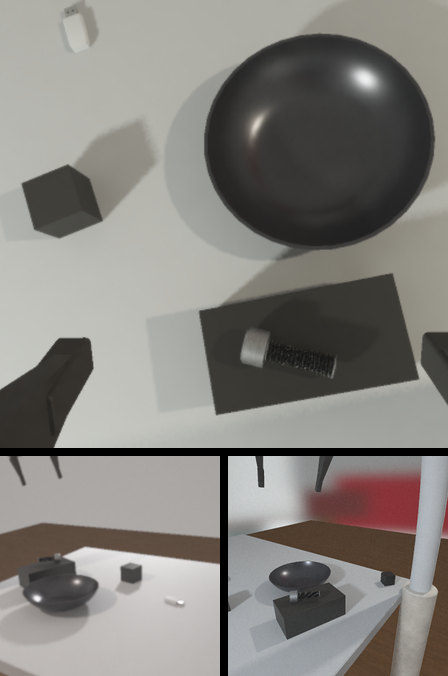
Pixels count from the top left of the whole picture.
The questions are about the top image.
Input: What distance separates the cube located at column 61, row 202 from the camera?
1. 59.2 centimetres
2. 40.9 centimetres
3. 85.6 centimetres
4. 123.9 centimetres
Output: 2. 40.9 centimetres
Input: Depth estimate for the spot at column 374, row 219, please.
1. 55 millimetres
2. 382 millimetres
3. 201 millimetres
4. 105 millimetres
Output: 2. 382 millimetres
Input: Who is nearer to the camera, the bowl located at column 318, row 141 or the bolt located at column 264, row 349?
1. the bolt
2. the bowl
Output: 1. the bolt
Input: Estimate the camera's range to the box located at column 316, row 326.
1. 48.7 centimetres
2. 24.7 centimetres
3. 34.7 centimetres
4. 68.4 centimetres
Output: 3. 34.7 centimetres
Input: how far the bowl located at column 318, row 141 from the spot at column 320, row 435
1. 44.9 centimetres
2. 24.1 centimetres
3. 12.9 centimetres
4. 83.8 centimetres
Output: 2. 24.1 centimetres
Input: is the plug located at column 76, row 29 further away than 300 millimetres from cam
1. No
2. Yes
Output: 2. Yes
